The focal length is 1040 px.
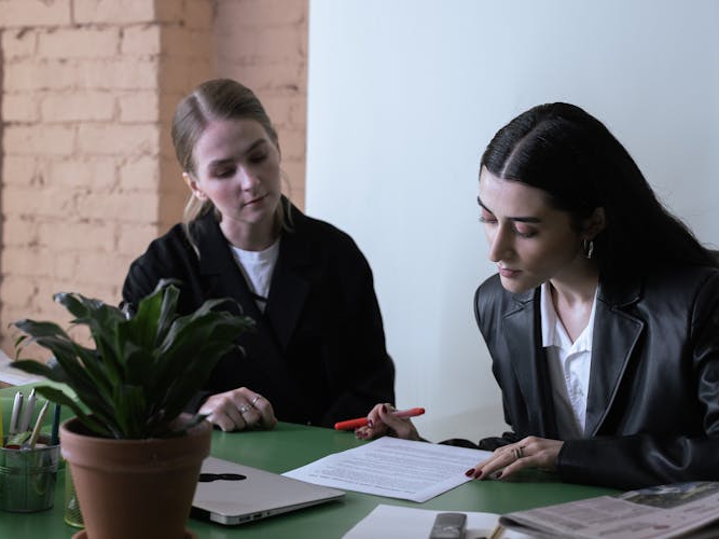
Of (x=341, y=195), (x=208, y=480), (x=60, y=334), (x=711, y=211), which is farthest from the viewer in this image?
(x=341, y=195)

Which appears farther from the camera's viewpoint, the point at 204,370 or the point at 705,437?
the point at 705,437

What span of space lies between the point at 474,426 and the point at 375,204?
570mm

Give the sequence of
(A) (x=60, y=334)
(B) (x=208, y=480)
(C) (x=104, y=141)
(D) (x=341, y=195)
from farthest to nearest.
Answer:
1. (C) (x=104, y=141)
2. (D) (x=341, y=195)
3. (B) (x=208, y=480)
4. (A) (x=60, y=334)

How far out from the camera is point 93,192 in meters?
3.05

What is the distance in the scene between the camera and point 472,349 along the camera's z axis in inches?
92.9

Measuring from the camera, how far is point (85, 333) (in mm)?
3105

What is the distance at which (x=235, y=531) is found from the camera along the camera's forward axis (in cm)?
122

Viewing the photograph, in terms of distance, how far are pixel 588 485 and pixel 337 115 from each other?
4.33 ft

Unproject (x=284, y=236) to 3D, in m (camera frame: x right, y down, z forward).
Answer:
(-0.16, -0.07, 2.20)

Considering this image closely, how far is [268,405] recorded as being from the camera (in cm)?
174

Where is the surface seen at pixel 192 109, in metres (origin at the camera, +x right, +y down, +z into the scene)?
(-0.35, -0.33, 2.16)

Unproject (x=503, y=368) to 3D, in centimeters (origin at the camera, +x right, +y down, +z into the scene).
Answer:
(26, 18, 189)

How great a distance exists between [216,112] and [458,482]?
1024 millimetres

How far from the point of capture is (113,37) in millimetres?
2942

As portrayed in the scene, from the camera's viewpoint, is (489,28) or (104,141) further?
(104,141)

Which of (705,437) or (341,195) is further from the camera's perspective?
(341,195)

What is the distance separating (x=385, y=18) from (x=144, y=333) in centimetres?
155

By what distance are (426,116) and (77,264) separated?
1279mm

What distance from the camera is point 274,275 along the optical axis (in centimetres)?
215

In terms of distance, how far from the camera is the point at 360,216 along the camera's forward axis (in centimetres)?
251

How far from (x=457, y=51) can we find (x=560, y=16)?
25 cm

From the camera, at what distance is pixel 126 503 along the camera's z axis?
100cm
